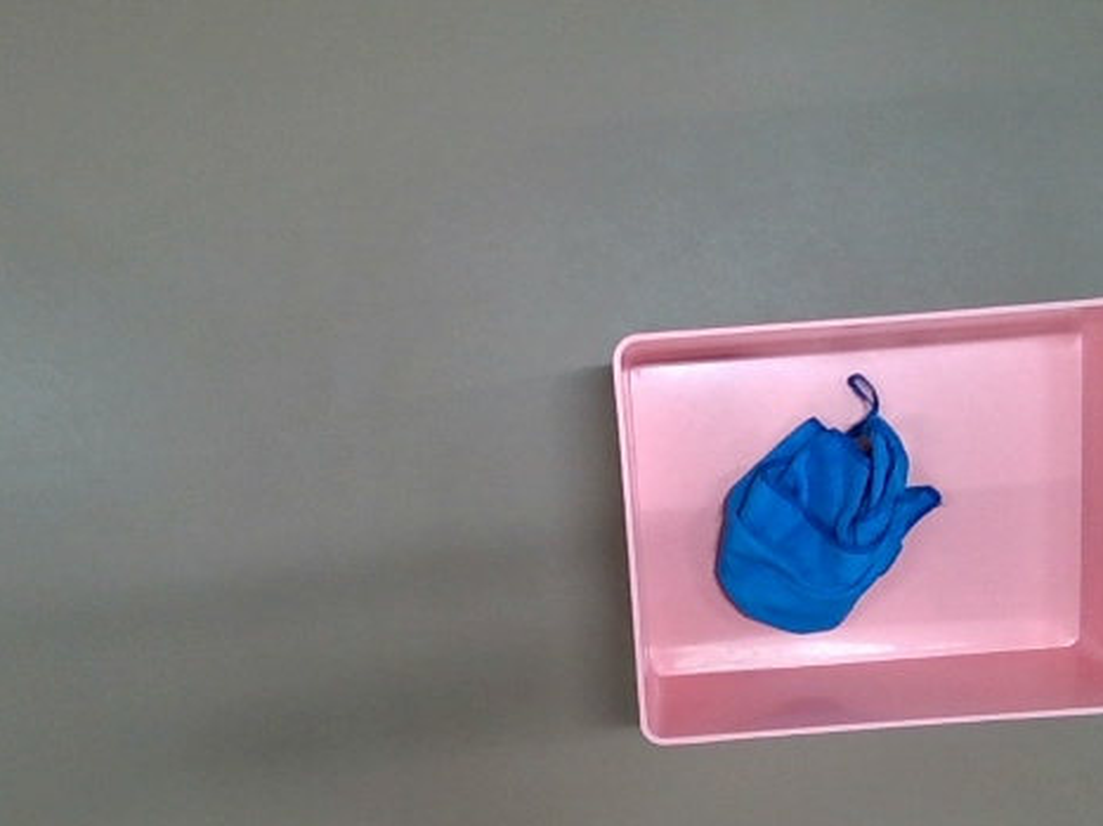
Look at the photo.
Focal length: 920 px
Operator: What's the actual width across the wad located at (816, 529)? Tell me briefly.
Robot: The real width of the wad located at (816, 529) is roughly 0.109 m.
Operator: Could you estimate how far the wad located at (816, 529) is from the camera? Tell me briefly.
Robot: The depth of the wad located at (816, 529) is 0.600 m.
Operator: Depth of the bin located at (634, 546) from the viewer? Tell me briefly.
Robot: In this image, the depth of the bin located at (634, 546) is roughly 0.548 m.
